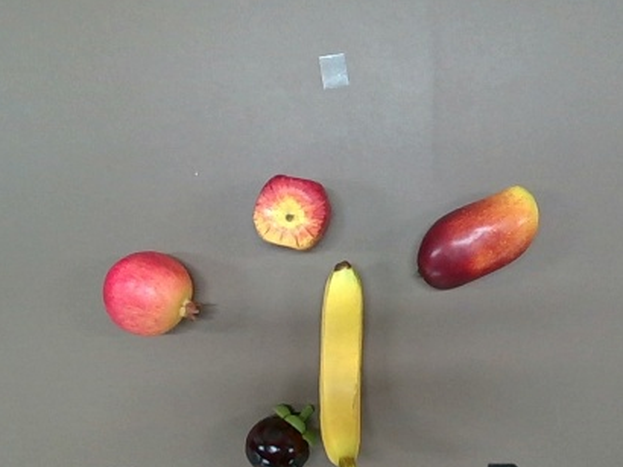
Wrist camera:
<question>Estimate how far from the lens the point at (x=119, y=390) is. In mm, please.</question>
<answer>It's about 605 mm away.</answer>
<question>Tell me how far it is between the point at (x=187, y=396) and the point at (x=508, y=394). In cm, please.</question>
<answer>About 32 cm apart.</answer>
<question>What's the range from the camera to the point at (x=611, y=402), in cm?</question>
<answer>56 cm or so.</answer>
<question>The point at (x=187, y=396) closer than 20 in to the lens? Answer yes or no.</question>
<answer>No</answer>
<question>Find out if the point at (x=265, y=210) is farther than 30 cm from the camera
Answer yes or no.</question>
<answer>Yes</answer>
